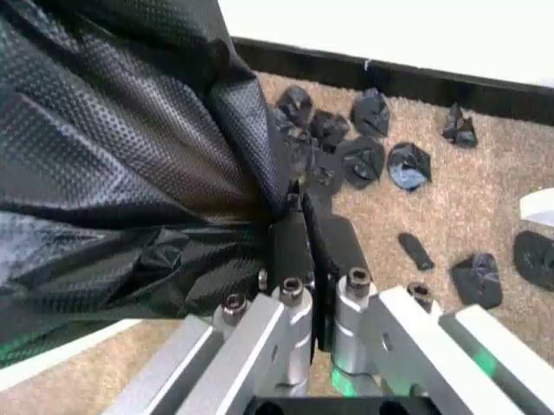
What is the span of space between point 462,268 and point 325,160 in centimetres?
23.2

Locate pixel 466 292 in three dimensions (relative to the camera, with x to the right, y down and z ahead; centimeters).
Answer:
(26.4, 8.6, 38.4)

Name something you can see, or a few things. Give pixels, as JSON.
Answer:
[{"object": "bin wall", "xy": [52, 360]}, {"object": "bag", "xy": [112, 147]}]

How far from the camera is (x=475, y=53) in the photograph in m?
0.41

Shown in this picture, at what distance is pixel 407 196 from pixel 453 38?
180 millimetres

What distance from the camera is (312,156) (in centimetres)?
46.9

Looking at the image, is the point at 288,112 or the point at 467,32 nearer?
the point at 467,32

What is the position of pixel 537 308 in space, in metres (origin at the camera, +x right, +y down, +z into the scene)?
(0.349, 0.098, 0.369)

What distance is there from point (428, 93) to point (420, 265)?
0.739 feet

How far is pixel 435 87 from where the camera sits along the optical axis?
46.3cm

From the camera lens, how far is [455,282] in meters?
0.39

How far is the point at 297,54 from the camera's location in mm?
490

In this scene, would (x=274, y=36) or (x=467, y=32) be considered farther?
(x=274, y=36)

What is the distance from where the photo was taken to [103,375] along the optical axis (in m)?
0.39

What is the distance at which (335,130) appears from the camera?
1.584 feet

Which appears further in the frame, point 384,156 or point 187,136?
point 384,156

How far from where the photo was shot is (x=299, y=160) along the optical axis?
0.46 m

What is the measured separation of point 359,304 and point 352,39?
1.431ft
